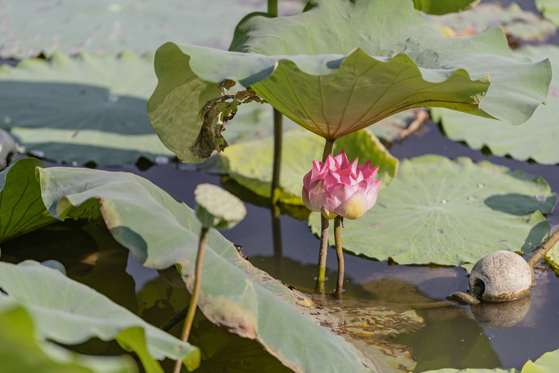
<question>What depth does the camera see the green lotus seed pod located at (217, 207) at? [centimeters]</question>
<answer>Depth: 110.3cm.</answer>
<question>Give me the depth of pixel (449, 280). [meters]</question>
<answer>Pixel (449, 280) sits about 1.720m away.</answer>
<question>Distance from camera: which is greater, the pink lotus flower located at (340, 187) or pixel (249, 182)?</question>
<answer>Pixel (249, 182) is the more distant one.</answer>
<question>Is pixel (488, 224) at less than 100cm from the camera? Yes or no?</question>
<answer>no</answer>
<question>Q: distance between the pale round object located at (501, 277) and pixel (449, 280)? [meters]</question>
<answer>approx 0.131m</answer>
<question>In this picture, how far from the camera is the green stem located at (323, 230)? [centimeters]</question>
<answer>Approximately 158.9cm.</answer>
